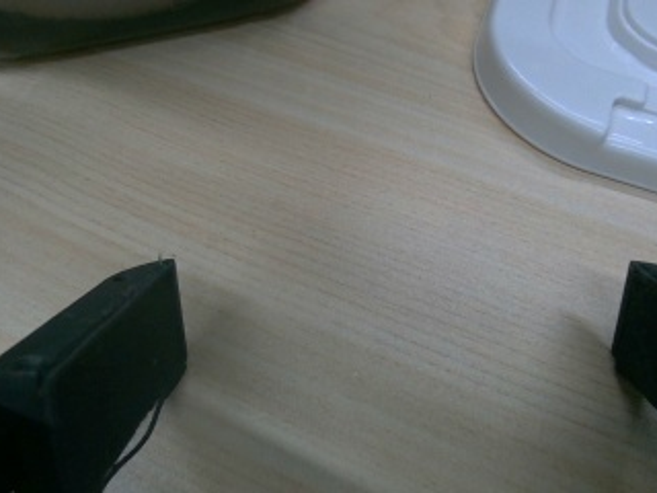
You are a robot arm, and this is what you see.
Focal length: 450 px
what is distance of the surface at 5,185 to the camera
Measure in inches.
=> 4.9 inches.
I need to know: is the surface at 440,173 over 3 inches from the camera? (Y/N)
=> Y.
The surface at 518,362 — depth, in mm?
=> 94 millimeters.
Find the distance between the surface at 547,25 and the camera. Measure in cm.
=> 12.4 centimeters.
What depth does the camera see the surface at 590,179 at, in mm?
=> 114 millimeters.
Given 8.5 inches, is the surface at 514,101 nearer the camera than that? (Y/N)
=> Y.
